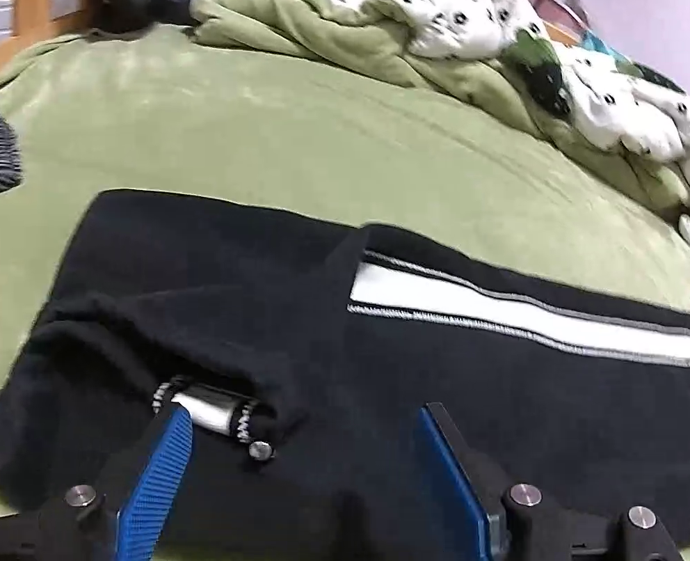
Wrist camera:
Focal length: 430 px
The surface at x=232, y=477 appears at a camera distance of 5.9 inches.
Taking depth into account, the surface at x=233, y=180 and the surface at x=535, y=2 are 104.5 inches apart.
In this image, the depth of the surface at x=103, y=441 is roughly 5.7 inches.
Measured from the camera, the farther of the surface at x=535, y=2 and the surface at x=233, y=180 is the surface at x=535, y=2.
